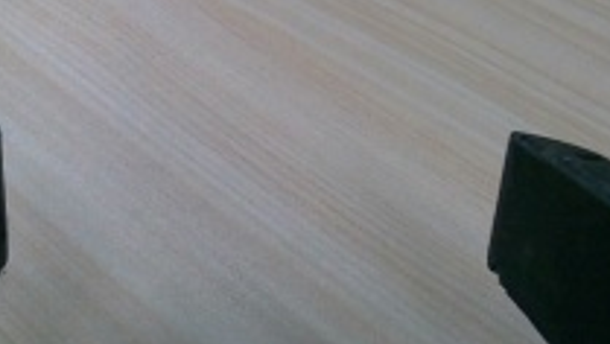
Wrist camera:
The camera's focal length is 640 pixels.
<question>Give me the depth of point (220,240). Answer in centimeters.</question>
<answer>14.0 centimeters</answer>
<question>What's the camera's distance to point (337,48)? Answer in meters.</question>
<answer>0.180 meters</answer>
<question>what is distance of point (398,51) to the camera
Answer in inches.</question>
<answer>7.2 inches</answer>
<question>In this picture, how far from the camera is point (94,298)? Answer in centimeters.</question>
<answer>12.7 centimeters</answer>
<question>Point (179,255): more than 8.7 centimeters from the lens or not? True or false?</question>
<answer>true</answer>
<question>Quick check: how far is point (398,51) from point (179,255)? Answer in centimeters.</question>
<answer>8.8 centimeters</answer>
